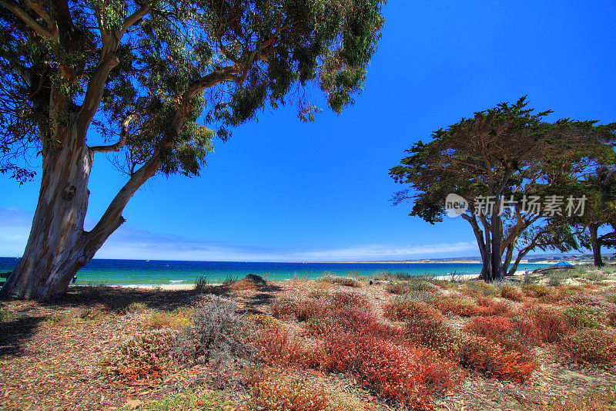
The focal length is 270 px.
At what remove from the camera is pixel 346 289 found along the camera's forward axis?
9.98 metres

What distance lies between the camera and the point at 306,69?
8117 millimetres

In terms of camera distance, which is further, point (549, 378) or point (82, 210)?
point (82, 210)

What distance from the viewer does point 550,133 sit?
13.5 meters

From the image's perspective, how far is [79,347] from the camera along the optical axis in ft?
13.8

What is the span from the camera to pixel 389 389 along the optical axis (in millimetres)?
3209

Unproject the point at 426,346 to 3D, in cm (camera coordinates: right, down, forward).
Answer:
(206, 244, 460)

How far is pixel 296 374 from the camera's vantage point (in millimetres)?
3557

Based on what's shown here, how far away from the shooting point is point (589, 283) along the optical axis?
1364cm

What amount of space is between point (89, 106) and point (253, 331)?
8094mm

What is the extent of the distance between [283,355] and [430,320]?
336 cm

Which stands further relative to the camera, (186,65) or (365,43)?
(186,65)

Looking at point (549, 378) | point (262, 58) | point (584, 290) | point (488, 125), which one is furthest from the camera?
point (488, 125)

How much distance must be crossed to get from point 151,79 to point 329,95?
260 inches

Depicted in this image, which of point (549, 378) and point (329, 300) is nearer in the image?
point (549, 378)

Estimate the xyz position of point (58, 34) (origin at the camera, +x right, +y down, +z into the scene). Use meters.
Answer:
(-6.90, -4.74, 7.36)

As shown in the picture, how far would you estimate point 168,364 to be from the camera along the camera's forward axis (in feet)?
11.9

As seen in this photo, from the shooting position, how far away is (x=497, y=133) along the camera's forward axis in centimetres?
1308

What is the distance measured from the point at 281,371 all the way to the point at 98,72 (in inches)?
360

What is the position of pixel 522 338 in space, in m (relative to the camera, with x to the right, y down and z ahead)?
(4.08, 2.53, 5.05)

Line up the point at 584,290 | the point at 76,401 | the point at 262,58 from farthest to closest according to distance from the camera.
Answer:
the point at 584,290
the point at 262,58
the point at 76,401

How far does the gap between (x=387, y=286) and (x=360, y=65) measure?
8.29m

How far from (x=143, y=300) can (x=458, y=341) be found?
7.79m
